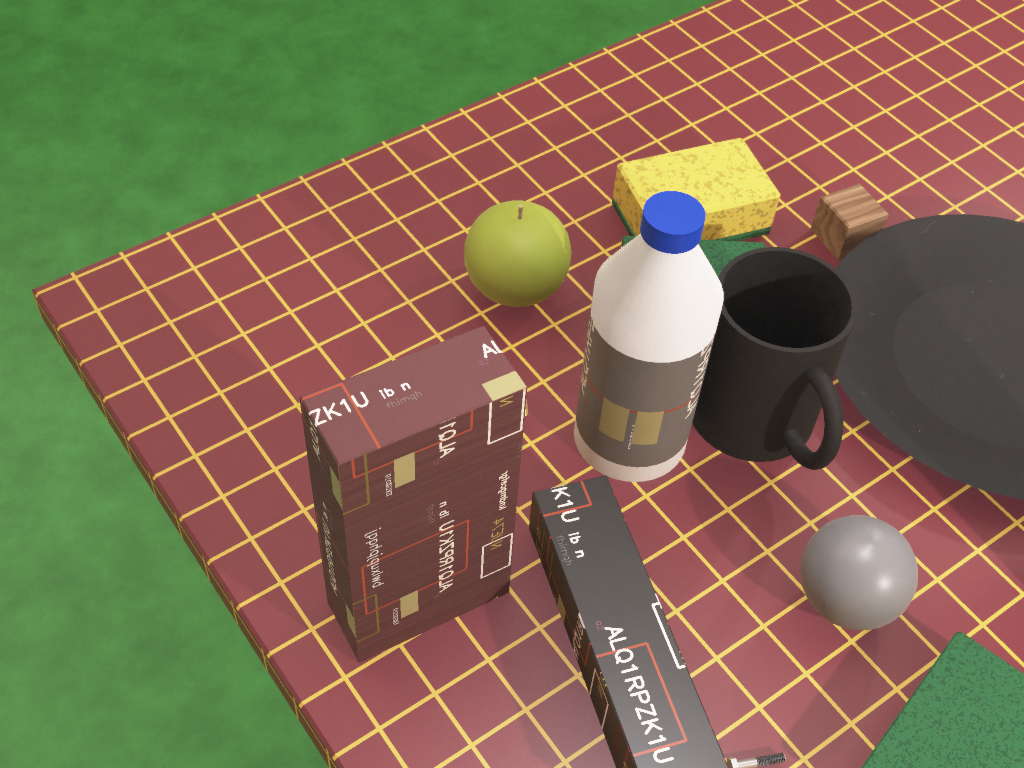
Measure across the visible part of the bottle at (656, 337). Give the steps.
Actual size ≈ 6.4 cm
Edge pixels: (589, 320), (710, 351)
Size in pixels = sqrt((710 - 589)^2 + (351 - 320)^2) = 125 px
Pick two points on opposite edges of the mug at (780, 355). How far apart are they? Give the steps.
Actual size ≈ 12.4 cm
Edge pixels: (761, 461), (799, 250)
Size in pixels = sqrt((799 - 761)^2 + (461 - 250)^2) = 214 px
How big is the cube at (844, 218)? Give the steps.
Actual size ≈ 4.2 cm
Edge pixels: (821, 239), (871, 196)
Size in pixels = sqrt((871 - 821)^2 + (239 - 196)^2) = 66 px
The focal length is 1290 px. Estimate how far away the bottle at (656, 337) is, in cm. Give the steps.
Depth = focal length * actual size / size in pixels = 1290 * 6.4 / 125 = 66.0 cm
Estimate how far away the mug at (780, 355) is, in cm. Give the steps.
Depth = focal length * actual size / size in pixels = 1290 * 12.4 / 214 = 74.7 cm
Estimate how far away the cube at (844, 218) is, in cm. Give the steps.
Depth = focal length * actual size / size in pixels = 1290 * 4.2 / 66 = 82.1 cm
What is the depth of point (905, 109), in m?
0.960
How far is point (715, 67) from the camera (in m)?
0.980
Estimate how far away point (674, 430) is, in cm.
71.1
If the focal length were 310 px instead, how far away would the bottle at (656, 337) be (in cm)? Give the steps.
Depth = focal length * actual size / size in pixels = 310 * 6.4 / 125 = 15.9 cm
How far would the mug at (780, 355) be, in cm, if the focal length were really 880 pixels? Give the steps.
Depth = focal length * actual size / size in pixels = 880 * 12.4 / 214 = 51.0 cm
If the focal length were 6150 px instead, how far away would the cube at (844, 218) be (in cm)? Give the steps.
Depth = focal length * actual size / size in pixels = 6150 * 4.2 / 66 = 391.4 cm
